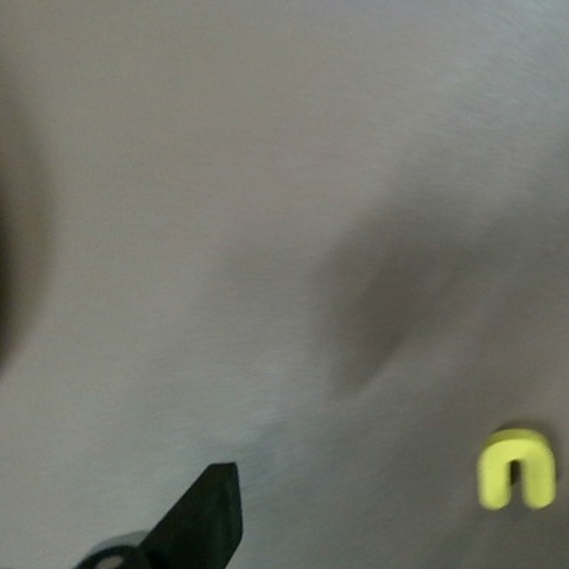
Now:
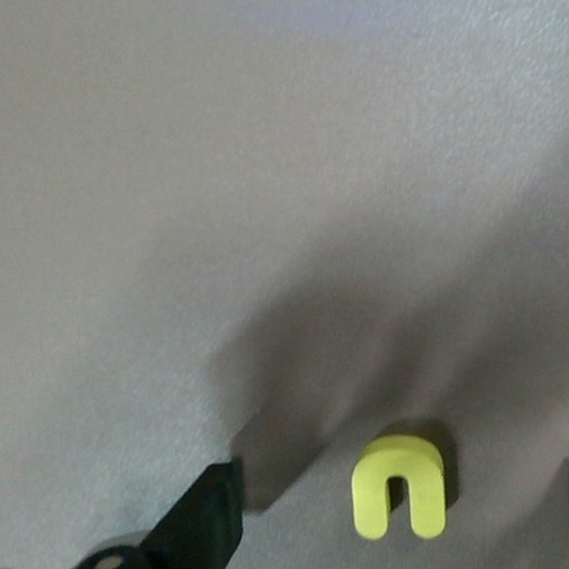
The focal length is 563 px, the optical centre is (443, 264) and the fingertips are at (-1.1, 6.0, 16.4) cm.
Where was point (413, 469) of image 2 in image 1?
[527, 455]
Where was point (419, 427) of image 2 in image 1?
[530, 423]
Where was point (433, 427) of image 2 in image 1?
[541, 424]
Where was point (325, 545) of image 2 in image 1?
[455, 515]
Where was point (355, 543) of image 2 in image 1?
[478, 513]
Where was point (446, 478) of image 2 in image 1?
[554, 462]
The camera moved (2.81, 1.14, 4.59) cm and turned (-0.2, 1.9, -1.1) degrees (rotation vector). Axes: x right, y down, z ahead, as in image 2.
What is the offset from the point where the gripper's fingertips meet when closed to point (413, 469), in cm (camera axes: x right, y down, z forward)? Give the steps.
Same point in image 1: (527, 455)
Lens distortion: small
With the camera's turn undone = (527, 455) rotated by (0.2, -1.9, 1.1) degrees = (504, 453)
Shift in x = 504 - 413 = 91 px
Pixels from centre = 504 - 443 = 61 px
Depth = (focal length * move right - pixels from centre * move ahead) / shift = (563 * 2.81 - 61 * 4.59) / 91 = (1582.03 - 279.99) / 91 = 1302.04 / 91 = 14.3 cm
Right of the camera = (x - centre x) * depth / focal length = (413 - 443) * 14.3 / 563 = -0.8 cm
Down from the camera = (y - centre y) * depth / focal length = (469 - 264) * 14.3 / 563 = 5.2 cm
Offset = (right, down, depth) - fingertips = (-0.8, 5.2, 14.3) - (-1.1, 6.0, 16.4) = (0.3, -0.8, -2.1) cm
Between the fingers? yes
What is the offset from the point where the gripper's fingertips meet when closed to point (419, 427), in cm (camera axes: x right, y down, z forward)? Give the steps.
Same point in image 1: (530, 423)
Lens distortion: small
With the camera's turn undone = (530, 423) rotated by (0.2, -1.9, 1.1) degrees = (508, 422)
Shift in x = 508 - 419 = 89 px
Pixels from centre = 508 - 443 = 65 px
Depth = (focal length * move right - pixels from centre * move ahead) / shift = (563 * 2.81 - 65 * 4.59) / 89 = (1582.03 - 298.35) / 89 = 1283.68 / 89 = 14.4 cm
Right of the camera = (x - centre x) * depth / focal length = (419 - 443) * 14.4 / 563 = -0.6 cm
Down from the camera = (y - centre y) * depth / focal length = (427 - 264) * 14.4 / 563 = 4.2 cm
Offset = (right, down, depth) - fingertips = (-0.6, 4.2, 14.4) - (-1.1, 6.0, 16.4) = (0.5, -1.8, -2.0) cm
Between the fingers? no
